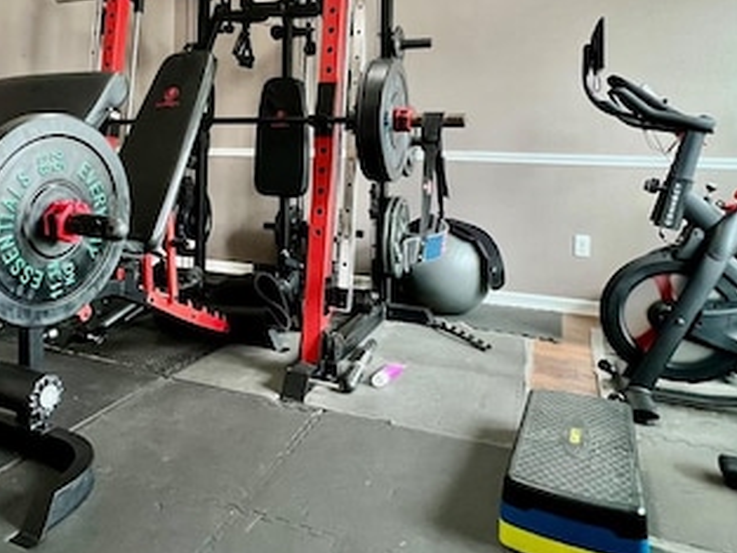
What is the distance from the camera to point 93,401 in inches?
83.3

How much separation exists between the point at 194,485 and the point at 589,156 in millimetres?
3028

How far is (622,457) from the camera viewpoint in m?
1.77

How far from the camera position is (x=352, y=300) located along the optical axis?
9.24ft

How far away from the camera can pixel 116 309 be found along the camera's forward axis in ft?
8.71

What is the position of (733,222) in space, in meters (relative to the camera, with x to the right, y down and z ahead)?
(1.28, -0.24, 2.48)

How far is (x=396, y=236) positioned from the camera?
110 inches

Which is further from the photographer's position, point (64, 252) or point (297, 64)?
point (297, 64)

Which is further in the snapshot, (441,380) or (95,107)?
(441,380)

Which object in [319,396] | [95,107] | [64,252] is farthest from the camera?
[319,396]

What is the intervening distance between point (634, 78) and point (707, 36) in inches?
15.8

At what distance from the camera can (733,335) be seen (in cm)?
261

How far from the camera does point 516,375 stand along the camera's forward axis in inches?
109

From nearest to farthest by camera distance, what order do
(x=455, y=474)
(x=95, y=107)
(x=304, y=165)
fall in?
1. (x=95, y=107)
2. (x=455, y=474)
3. (x=304, y=165)

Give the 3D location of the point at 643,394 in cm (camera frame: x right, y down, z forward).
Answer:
(95, 38, 252)

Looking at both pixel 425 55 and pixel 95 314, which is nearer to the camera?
pixel 95 314

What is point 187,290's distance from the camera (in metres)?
2.92

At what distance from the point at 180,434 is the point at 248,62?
236 cm

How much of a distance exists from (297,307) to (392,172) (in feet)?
3.03

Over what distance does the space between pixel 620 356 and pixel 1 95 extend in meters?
2.70

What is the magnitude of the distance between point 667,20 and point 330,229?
2500mm

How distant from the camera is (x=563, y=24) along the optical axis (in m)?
3.69

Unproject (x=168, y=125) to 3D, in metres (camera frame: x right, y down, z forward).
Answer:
(-0.75, -0.56, 2.05)
